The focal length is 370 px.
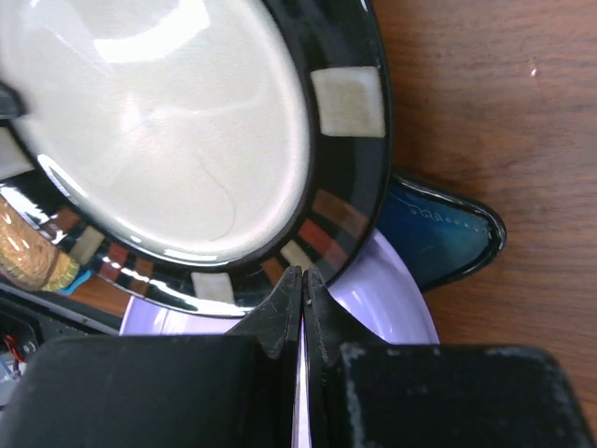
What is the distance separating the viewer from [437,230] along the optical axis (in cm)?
14.3

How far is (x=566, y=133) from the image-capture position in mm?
146

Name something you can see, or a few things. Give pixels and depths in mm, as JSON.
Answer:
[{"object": "blue star-shaped plate", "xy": [438, 239], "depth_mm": 143}]

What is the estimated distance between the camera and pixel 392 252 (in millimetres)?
141

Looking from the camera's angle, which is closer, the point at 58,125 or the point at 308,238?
the point at 308,238

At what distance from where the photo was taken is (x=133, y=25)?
143 mm

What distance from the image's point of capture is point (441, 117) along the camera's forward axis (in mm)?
165

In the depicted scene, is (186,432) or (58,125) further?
(58,125)

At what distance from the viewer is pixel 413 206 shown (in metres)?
0.144

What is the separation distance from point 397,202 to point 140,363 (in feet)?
0.416

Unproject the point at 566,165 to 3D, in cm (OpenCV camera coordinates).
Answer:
(10.8, -2.7, 15.0)

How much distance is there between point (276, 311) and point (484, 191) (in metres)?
0.121

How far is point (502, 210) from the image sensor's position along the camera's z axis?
0.546 feet

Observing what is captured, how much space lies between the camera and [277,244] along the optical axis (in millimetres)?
173

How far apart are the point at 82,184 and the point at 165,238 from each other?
55 millimetres

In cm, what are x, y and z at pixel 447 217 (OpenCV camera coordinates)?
(5.4, -0.5, 13.9)

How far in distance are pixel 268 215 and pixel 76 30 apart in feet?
0.367

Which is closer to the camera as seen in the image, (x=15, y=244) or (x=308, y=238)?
(x=308, y=238)
